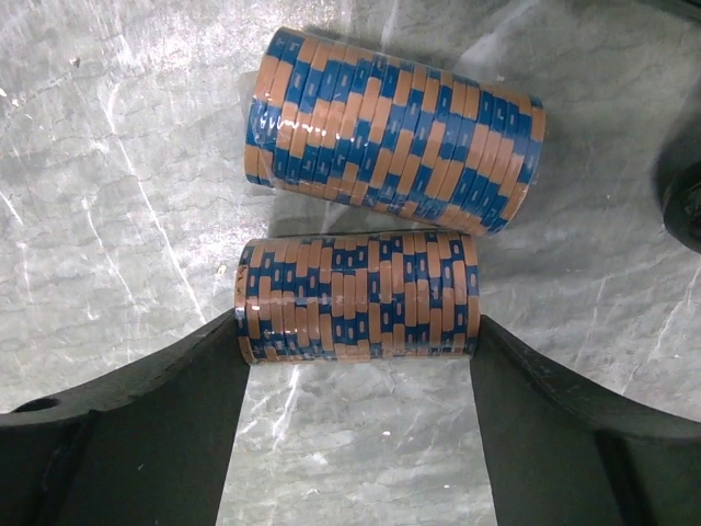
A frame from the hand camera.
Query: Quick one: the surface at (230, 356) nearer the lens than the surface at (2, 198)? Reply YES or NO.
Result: YES
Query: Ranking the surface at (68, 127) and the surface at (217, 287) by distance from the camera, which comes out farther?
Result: The surface at (217, 287) is further.
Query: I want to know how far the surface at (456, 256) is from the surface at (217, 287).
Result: ~90 mm
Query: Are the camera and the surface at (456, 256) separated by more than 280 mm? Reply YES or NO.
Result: NO
